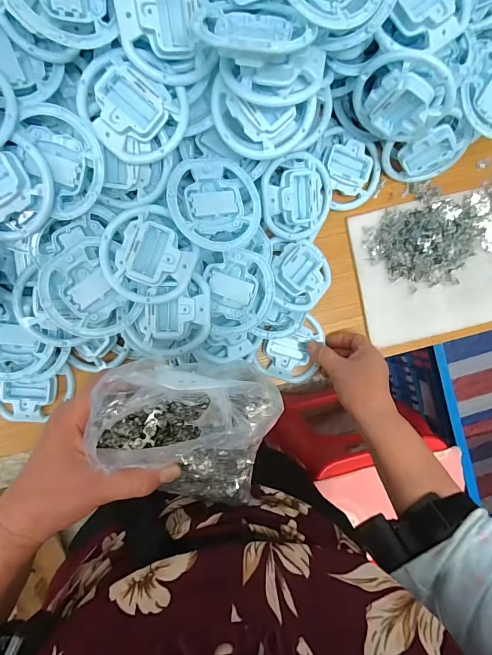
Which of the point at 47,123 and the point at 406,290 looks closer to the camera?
the point at 47,123

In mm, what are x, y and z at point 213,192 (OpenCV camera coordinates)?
(-36, -152, 427)

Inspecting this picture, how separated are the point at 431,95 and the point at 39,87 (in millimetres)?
398

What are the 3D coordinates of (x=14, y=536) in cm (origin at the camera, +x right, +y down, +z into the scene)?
(-16.5, 15.0, 27.3)

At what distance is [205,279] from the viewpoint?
44.0 cm

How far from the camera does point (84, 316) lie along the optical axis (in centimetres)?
40.8

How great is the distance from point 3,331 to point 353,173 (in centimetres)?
48.7

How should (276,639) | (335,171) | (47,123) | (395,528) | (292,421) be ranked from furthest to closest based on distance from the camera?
1. (292,421)
2. (335,171)
3. (47,123)
4. (395,528)
5. (276,639)

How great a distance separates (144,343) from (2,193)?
0.199 m

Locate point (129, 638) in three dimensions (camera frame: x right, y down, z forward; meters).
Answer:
(-0.064, 0.172, 0.210)

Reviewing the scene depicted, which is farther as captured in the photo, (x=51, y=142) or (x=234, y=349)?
(x=234, y=349)

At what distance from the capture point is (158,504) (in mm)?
387

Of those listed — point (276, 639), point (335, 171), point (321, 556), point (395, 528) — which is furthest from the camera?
point (335, 171)

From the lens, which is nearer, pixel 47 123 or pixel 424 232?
pixel 47 123

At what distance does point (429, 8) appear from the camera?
369 millimetres

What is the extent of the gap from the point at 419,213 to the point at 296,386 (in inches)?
34.46

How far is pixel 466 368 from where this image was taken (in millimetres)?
1316

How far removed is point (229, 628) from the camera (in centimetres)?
21.7

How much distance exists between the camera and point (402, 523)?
359mm

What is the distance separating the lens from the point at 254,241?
44.6cm

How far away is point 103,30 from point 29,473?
380 millimetres

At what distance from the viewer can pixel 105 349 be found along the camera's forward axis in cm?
47.6

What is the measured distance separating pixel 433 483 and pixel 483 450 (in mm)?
1137
